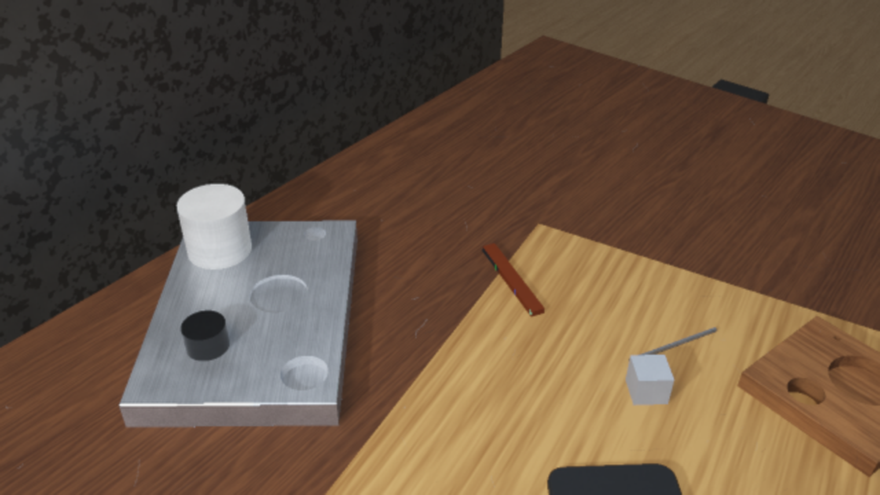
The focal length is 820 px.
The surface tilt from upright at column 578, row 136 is 90 deg.
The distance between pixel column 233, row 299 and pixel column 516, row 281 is 21 centimetres.
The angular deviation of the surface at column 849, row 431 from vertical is 90 deg.
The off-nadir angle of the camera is 52 deg.
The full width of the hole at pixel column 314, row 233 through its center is 2 centimetres.
